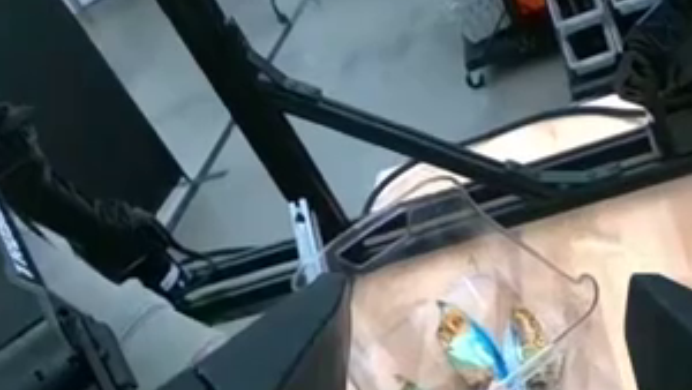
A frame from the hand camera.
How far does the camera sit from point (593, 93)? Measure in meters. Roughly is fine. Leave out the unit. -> 2.23
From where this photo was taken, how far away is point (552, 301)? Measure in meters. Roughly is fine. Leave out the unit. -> 0.61
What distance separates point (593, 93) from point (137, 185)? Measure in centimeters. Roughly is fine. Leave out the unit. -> 183
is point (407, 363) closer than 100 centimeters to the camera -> Yes.
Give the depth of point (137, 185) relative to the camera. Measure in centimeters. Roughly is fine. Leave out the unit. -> 308
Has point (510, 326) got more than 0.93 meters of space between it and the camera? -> No.
